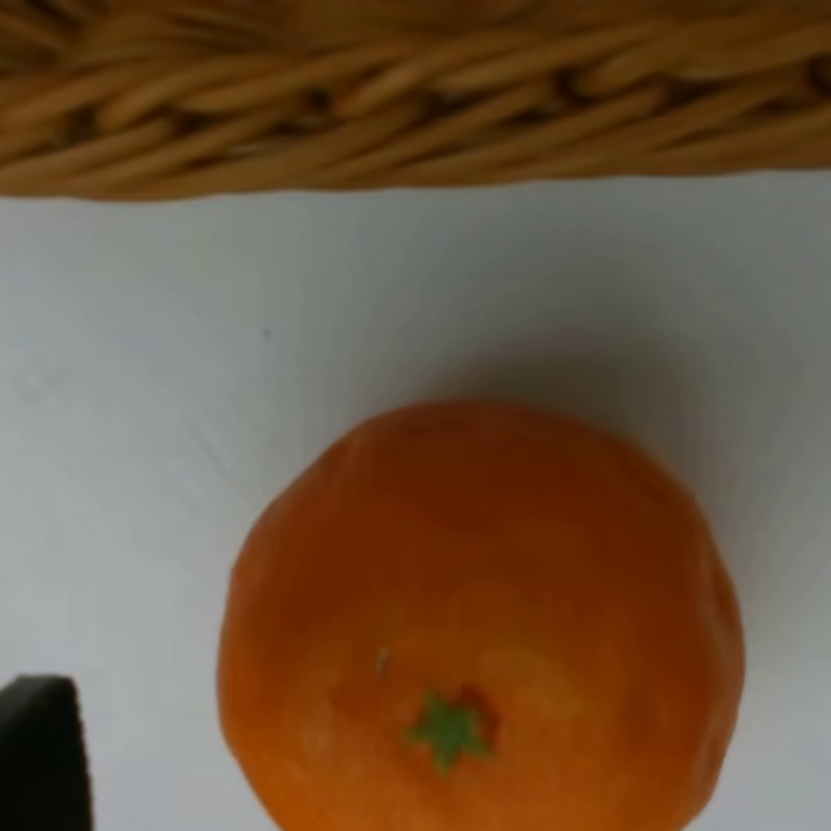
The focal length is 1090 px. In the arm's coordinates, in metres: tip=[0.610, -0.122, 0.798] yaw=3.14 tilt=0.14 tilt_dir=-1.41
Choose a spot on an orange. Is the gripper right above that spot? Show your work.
Orange: at (479, 639)
Spot straight below the gripper: (499, 657)
Gap right in the image ≈ -0.002 m
Gap up in the image ≈ 0.002 m
Image right, in the arm's axes = (cos(yaw), sin(yaw)) = (cos(3.14), sin(3.14)) = (-1.000, 0.002)
Image up, in the arm's axes = (-sin(yaw), cos(yaw)) = (-0.002, -1.000)
Move = gap right × image right + gap up × image up = -0.002 × (-1.000, 0.002) + 0.002 × (-0.002, -1.000) = (0.002, -0.002) m
Target = tip + move = (0.610, -0.122) + (0.002, -0.002) = (0.612, -0.124) m
Length of the move = √(0.002² + (-0.002)²) = 0.003 m
Lined up (within 0.02 m)? 0.003 < 0.02, so yes
